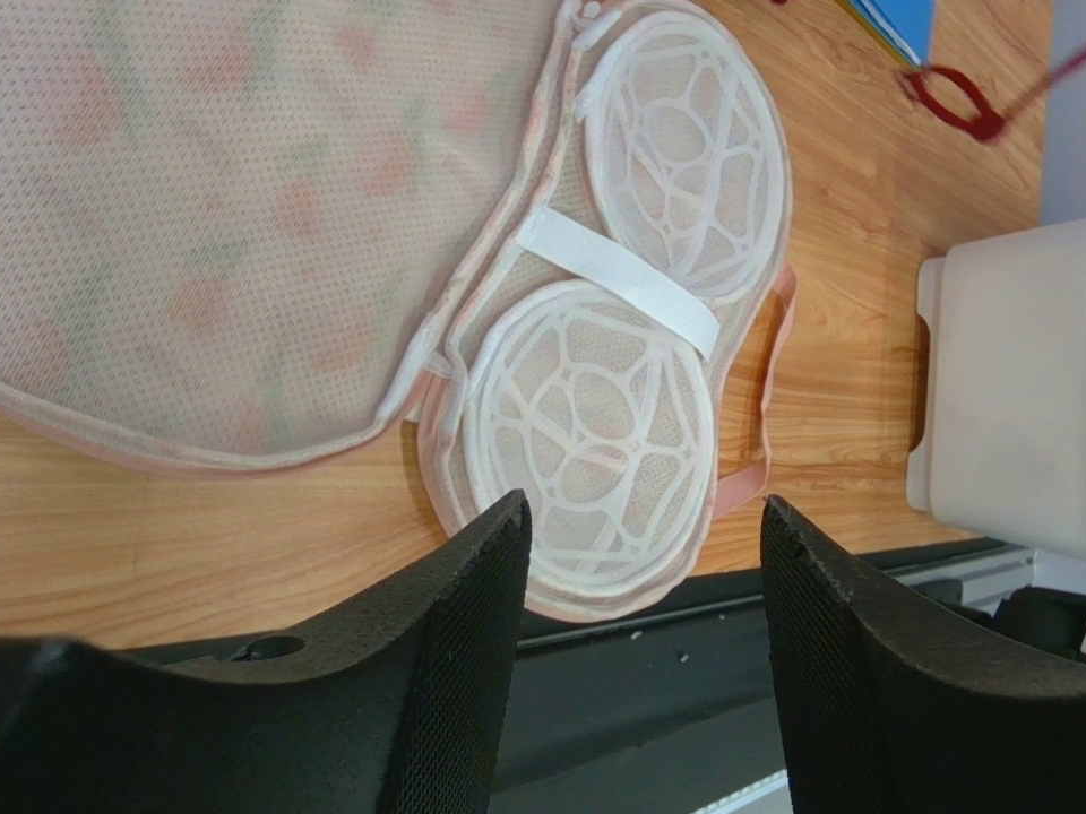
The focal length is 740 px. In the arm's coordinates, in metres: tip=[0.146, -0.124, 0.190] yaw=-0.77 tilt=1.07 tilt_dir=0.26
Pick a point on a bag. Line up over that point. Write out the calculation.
Bag: at (303, 222)
Spot straight below the gripper: (326, 451)
Error right in the picture ≈ -0.006 m
Error up in the picture ≈ 0.087 m
Picture right, in the arm's axes = (cos(yaw), sin(yaw)) = (cos(-0.77), sin(-0.77)) = (0.718, -0.696)
Picture up, in the arm's axes = (-sin(yaw), cos(yaw)) = (0.696, 0.718)
Move = error right × picture right + error up × picture up = -0.006 × (0.718, -0.696) + 0.087 × (0.696, 0.718) = (0.056, 0.067) m
Target = tip + move = (0.146, -0.124) + (0.056, 0.067) = (0.202, -0.057) m
Length of the move = √(0.056² + 0.067²) = 0.087 m
Lined up to begin with (within 0.02 m)? 0.087 ≥ 0.02, so no
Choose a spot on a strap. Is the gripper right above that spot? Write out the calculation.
Strap: at (554, 235)
Spot straight below the gripper: (326, 451)
Error right in the picture ≈ 0.098 m
Error up in the picture ≈ 0.095 m
Picture right, in the arm's axes = (cos(yaw), sin(yaw)) = (cos(-0.77), sin(-0.77)) = (0.718, -0.696)
Picture up, in the arm's axes = (-sin(yaw), cos(yaw)) = (0.696, 0.718)
Move = error right × picture right + error up × picture up = 0.098 × (0.718, -0.696) + 0.095 × (0.696, 0.718) = (0.136, 0.000) m
Target = tip + move = (0.146, -0.124) + (0.136, 0.000) = (0.282, -0.124) m
Length of the move = √(0.136² + 0.000²) = 0.136 m
Lined up (within 0.02 m)? 0.136 ≥ 0.02, so no
